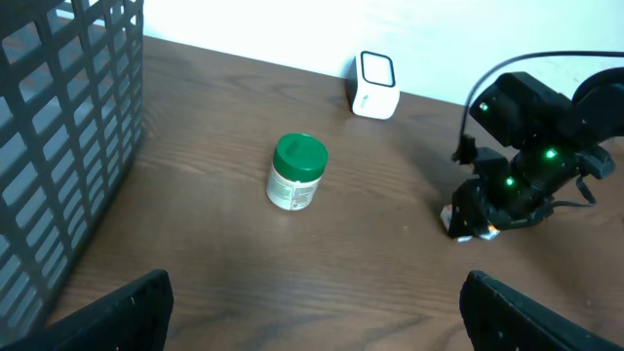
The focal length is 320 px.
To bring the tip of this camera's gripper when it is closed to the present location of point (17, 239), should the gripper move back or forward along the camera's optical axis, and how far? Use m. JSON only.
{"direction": "forward", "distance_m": 0.094}

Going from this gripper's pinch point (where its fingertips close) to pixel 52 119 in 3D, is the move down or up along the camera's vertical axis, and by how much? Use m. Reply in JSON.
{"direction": "up", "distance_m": 0.069}

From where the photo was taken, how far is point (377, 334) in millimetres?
346

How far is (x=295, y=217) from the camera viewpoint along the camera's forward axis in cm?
42.1

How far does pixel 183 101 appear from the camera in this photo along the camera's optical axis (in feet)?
1.695

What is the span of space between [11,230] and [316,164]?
10.67 inches

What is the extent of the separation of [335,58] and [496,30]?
1.123 ft

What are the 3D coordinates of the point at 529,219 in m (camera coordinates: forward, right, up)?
(0.385, 0.265, -0.054)

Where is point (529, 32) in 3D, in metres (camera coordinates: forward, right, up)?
(0.664, 0.458, 0.304)

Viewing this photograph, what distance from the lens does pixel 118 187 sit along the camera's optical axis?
1.240ft

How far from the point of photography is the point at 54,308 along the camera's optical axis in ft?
0.917

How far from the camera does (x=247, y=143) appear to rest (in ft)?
1.610

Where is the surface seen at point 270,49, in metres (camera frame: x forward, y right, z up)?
(0.659, -0.091, 0.265)

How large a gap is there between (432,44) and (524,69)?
0.240m

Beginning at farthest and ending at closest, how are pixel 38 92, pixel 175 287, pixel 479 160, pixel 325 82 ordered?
pixel 325 82 > pixel 479 160 > pixel 175 287 > pixel 38 92

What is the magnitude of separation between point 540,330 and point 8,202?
0.242 metres

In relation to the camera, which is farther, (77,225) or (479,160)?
(479,160)

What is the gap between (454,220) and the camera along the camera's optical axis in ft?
1.476

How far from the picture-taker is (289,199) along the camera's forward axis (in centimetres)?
40.6

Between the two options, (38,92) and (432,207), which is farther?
(432,207)

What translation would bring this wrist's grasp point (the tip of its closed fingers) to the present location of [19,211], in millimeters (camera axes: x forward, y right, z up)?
(90, -173, 13)

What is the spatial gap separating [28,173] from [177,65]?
1.483ft

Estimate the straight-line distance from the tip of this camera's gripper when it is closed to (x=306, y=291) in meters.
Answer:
0.279

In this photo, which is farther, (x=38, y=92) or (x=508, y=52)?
(x=508, y=52)

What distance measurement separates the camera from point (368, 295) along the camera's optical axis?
0.374 meters

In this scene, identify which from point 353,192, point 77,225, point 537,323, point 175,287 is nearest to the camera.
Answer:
point 537,323

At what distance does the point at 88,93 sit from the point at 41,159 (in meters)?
0.063
